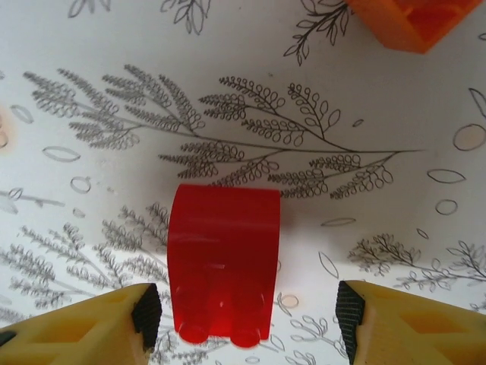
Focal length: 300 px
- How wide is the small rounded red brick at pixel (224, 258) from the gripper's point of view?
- 0.031 meters
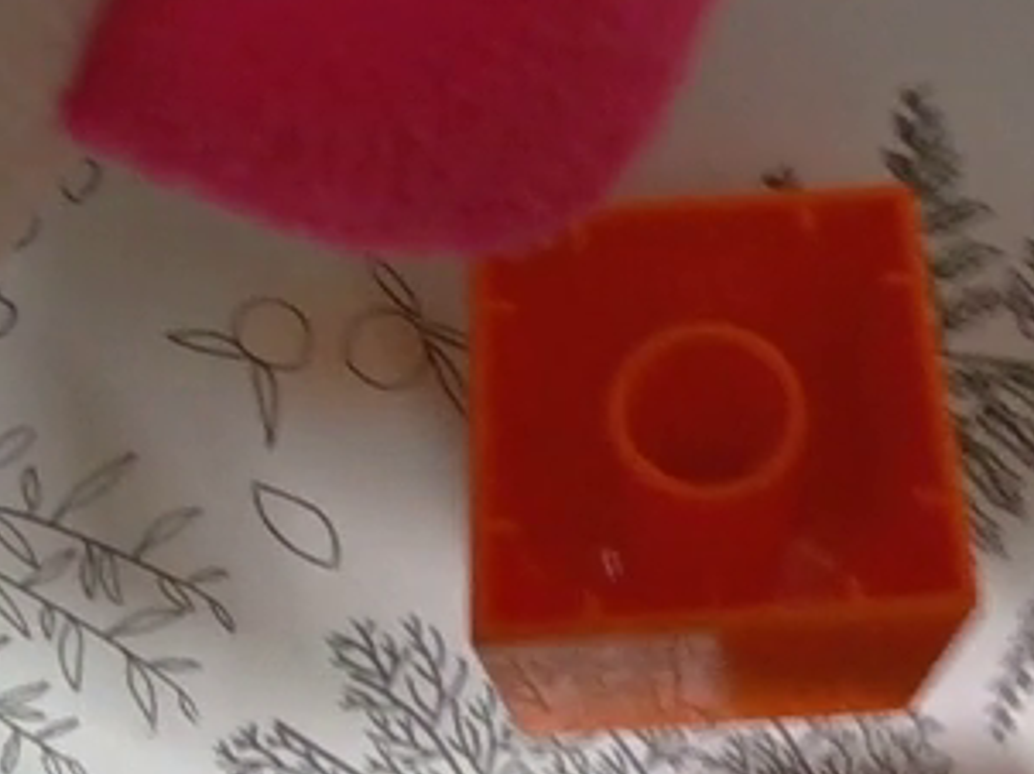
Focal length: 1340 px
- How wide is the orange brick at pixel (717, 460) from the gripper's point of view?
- 0.031 meters
